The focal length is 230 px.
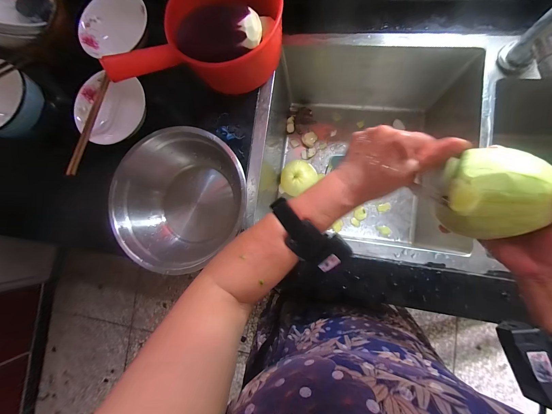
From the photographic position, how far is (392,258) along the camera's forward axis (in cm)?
38.9

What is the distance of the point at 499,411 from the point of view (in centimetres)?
14.5

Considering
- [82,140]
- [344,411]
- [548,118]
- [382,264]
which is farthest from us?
[548,118]

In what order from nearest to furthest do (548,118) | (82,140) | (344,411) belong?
1. (344,411)
2. (82,140)
3. (548,118)

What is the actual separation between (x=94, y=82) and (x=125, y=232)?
303 millimetres

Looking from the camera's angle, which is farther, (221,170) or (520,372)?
(221,170)

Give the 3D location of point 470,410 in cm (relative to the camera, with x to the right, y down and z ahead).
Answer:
(11.8, 12.3, 14.1)

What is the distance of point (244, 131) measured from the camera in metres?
0.454

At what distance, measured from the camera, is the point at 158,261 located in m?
0.383

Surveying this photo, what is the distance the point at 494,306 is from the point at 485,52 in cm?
41.4

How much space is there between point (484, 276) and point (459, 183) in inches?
9.49

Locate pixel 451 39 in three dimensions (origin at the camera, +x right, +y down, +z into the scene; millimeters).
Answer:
(308, -295, 410)

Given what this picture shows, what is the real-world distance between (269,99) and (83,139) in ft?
1.164

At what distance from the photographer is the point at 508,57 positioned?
38.1 centimetres

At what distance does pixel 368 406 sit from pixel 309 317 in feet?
1.064

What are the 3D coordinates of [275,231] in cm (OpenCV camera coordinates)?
(-0.1, 2.6, 25.3)

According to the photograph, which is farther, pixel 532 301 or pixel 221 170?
pixel 221 170

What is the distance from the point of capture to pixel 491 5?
15.89 inches

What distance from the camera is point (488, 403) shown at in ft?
0.488

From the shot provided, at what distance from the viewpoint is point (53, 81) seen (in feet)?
1.746

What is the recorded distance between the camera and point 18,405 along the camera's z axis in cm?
121.1

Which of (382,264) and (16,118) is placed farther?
(16,118)

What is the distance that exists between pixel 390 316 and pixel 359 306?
0.057 metres
